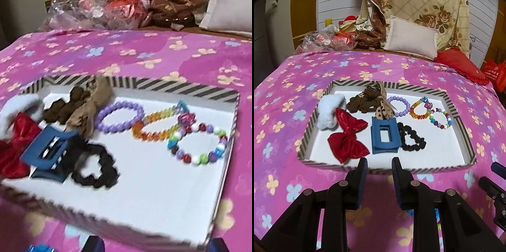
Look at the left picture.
I want to know how far the striped-rim white tray @ (165, 242) is from the camera.
(a) 15.8 centimetres (b) 25.9 centimetres (c) 42.5 centimetres
a
I want to know how far the surface at (109, 175) is from the camera.
(a) 9.8 centimetres (b) 24.8 centimetres (c) 15.6 centimetres
b
I want to know how far the surface at (72, 101) is from the camera.
(a) 18.4 centimetres (b) 50.7 centimetres (c) 36.2 centimetres (d) 25.8 centimetres
c
I want to know how far the surface at (119, 136) is from the camera.
(a) 31.3 centimetres (b) 137.0 centimetres (c) 51.2 centimetres (d) 83.7 centimetres
a
